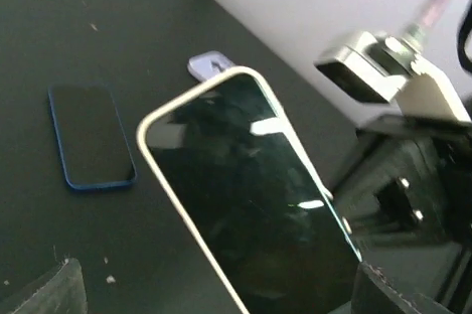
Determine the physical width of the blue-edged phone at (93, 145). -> Something like 7.0 centimeters.
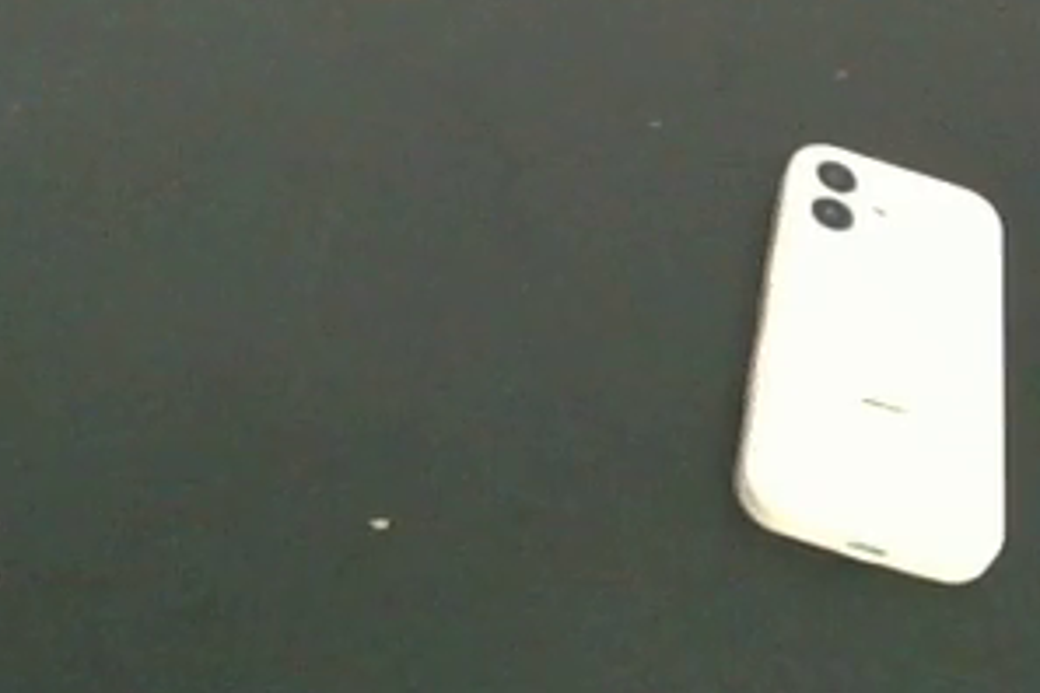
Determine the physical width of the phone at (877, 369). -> Something like 8.0 centimeters.
